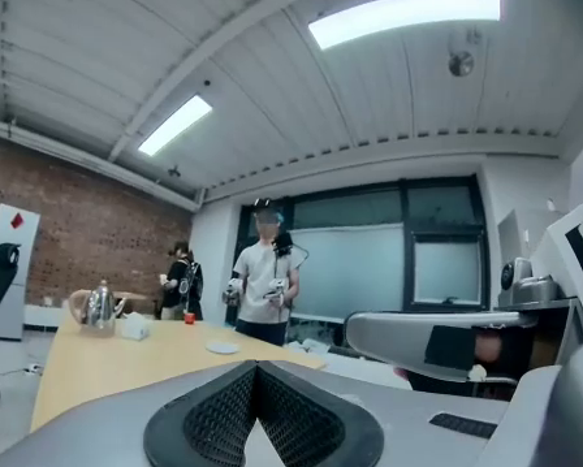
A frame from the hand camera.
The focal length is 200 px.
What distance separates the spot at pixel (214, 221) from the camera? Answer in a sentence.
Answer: The spot at pixel (214, 221) sits about 3.34 m away.
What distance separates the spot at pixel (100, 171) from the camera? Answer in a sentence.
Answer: The spot at pixel (100, 171) sits about 2.03 m away.
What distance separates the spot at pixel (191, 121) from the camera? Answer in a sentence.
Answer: The spot at pixel (191, 121) sits about 1.59 m away.
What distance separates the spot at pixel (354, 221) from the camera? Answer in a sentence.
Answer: The spot at pixel (354, 221) sits about 2.65 m away.
